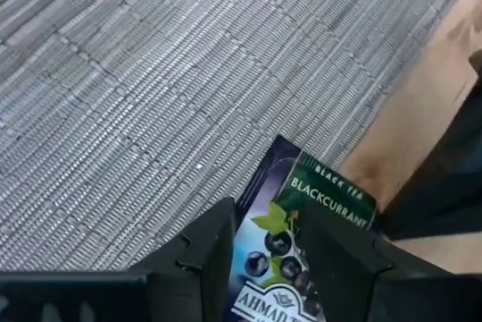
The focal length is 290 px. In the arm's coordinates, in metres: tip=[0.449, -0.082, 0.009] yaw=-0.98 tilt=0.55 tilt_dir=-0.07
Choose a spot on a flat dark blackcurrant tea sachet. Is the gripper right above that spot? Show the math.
Flat dark blackcurrant tea sachet: pixel (290, 246)
Where the gripper would land: (272, 214)
Error right in the picture ≈ 0.004 m
Error up in the picture ≈ -0.011 m
Picture right, in the arm's axes = (cos(yaw), sin(yaw)) = (cos(-0.98), sin(-0.98)) = (0.557, -0.830)
Picture up, in the arm's axes = (-sin(yaw), cos(yaw)) = (0.830, 0.557)
Move = error right × picture right + error up × picture up = 0.004 × (0.557, -0.830) + (-0.011) × (0.830, 0.557) = (-0.007, -0.009) m
Target = tip + move = (0.449, -0.082) + (-0.007, -0.009) = (0.442, -0.091) m
Length of the move = √((-0.007)² + (-0.009)²) = 0.011 m
Lined up (within 0.02 m)? 0.011 < 0.02, so yes
